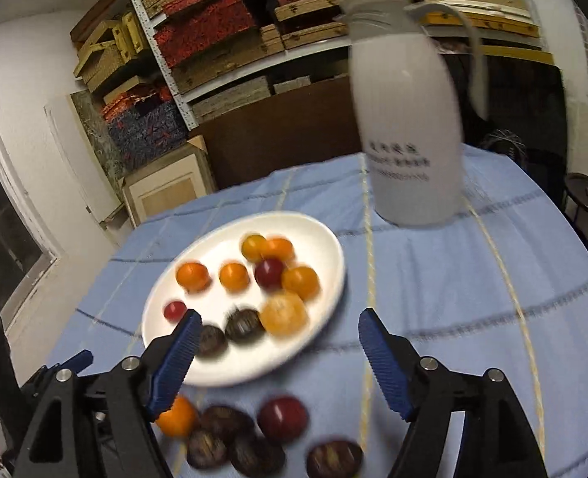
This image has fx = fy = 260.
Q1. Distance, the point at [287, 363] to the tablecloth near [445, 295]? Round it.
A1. Looks like 17 centimetres.

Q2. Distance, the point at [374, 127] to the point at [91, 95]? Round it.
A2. Looks like 172 centimetres.

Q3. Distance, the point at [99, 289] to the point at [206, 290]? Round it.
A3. Looks like 34 centimetres.

